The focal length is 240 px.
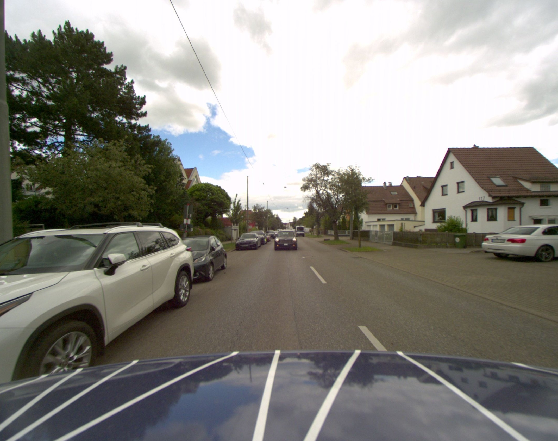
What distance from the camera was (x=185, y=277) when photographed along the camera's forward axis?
5.30 metres

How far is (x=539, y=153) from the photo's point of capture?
25.4 m

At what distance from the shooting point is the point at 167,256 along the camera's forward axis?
4608 mm

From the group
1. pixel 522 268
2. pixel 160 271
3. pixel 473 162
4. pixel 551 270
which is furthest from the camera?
pixel 473 162

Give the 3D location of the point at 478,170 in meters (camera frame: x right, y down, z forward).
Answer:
(19.23, -4.82, 23.32)

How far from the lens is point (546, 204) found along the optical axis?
22.2 m

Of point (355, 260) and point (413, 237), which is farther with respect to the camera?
point (413, 237)

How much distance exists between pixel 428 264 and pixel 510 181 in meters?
19.9

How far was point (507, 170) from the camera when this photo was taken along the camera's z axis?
23.5 metres

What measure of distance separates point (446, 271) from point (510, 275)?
1.70 meters

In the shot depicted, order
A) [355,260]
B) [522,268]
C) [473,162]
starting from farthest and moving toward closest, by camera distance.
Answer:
1. [473,162]
2. [355,260]
3. [522,268]

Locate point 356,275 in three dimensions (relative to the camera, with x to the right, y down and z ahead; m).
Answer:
(2.79, 2.01, 8.58)

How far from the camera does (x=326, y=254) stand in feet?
51.4

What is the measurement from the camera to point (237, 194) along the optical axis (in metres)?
27.4

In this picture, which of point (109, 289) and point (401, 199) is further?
point (401, 199)

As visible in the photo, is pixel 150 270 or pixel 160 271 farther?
pixel 160 271

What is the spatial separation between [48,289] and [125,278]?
3.14 feet

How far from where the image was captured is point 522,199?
21.3 metres

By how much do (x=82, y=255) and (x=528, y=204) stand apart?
101 ft

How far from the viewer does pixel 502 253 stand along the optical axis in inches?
368

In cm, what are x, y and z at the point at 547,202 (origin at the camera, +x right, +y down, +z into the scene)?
(2420, -162, 2165)

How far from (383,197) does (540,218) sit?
27233 millimetres

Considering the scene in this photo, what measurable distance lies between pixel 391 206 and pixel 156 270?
1926 inches
